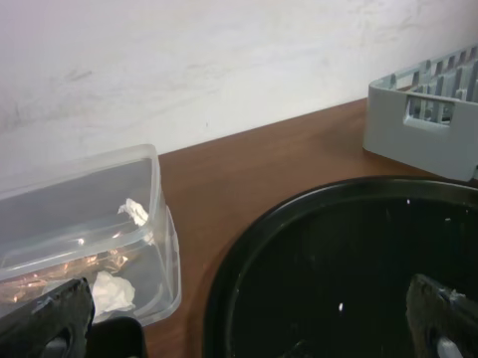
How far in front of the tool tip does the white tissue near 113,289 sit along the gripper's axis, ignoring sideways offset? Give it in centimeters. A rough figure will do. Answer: 14
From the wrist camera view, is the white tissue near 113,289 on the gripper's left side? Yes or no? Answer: yes
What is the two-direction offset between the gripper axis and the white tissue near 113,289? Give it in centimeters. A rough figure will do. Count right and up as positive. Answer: [-12, -14]
